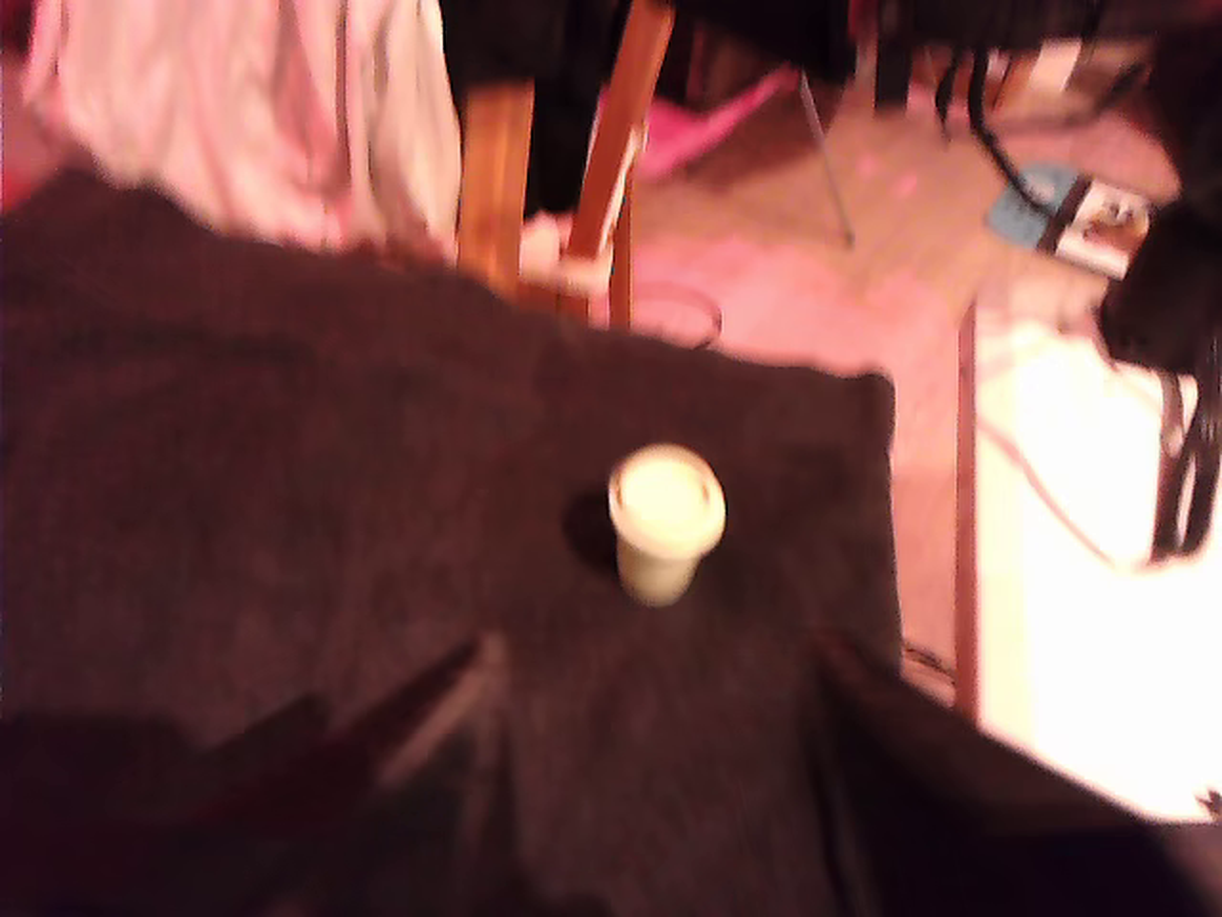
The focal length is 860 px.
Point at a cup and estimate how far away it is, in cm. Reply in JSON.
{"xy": [663, 491], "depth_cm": 26.7}
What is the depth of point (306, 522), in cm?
29.0
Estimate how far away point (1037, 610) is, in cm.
28.8
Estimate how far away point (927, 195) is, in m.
1.947
